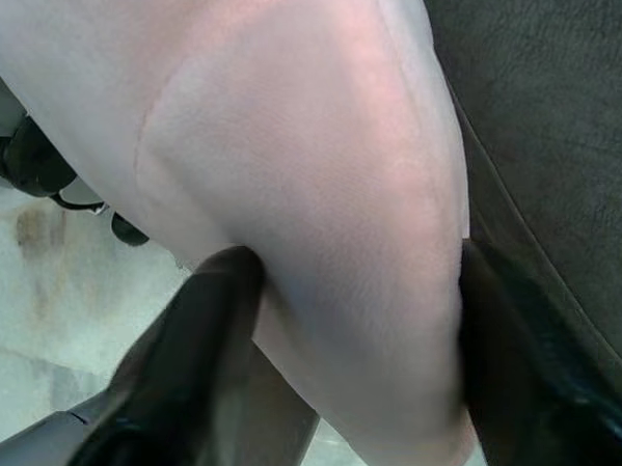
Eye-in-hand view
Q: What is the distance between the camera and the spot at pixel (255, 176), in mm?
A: 76 mm.
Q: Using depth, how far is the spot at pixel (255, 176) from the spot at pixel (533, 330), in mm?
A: 51 mm.
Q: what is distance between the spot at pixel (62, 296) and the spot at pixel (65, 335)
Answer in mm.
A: 71 mm.
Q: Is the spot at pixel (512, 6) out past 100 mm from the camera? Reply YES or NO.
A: YES.
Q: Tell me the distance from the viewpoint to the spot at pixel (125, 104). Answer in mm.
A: 91 mm.
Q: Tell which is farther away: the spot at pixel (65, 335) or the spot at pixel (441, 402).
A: The spot at pixel (65, 335).
